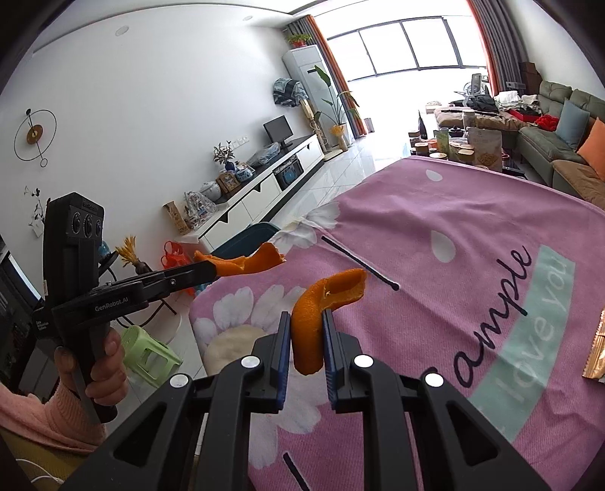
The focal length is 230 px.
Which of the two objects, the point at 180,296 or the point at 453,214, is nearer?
the point at 453,214

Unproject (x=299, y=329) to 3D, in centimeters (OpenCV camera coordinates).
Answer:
(-0.3, 3.2, 10.7)

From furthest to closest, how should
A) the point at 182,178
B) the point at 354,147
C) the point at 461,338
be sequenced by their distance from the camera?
the point at 354,147
the point at 182,178
the point at 461,338

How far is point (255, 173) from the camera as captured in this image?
2017mm

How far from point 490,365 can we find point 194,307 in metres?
0.304

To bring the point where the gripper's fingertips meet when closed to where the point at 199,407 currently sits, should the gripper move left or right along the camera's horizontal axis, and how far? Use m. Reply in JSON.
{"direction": "left", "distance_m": 0.037}

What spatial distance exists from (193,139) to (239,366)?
2.182 metres

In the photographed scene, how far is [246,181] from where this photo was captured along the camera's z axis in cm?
188.7

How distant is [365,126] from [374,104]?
1.050m

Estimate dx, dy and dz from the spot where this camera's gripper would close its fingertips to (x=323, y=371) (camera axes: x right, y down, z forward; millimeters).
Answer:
(12, 41, 22)

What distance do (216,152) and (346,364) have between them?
223.2 cm

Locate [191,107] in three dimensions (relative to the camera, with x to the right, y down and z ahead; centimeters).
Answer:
(-103.8, -140.9, 158.4)

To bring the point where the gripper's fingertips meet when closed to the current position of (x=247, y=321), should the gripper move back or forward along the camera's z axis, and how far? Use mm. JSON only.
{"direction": "forward", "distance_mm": 84}

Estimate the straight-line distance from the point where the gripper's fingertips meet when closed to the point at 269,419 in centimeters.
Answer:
7.9

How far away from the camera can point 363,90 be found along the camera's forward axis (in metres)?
3.582

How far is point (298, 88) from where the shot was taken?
7.824 ft

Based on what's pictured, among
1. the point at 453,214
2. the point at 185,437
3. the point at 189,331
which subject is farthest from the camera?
the point at 189,331

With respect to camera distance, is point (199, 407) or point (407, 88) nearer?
point (199, 407)

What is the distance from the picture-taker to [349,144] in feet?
9.925

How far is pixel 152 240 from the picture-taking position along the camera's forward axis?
1.493 m

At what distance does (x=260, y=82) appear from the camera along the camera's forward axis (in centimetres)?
219.6

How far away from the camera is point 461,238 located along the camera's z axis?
185mm

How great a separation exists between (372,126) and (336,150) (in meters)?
1.024

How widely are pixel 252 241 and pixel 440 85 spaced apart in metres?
4.698

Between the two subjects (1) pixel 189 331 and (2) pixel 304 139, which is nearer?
(1) pixel 189 331

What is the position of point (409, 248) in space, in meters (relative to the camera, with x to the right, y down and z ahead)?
(0.100, -0.013, 0.207)

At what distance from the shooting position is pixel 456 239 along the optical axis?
0.606 feet
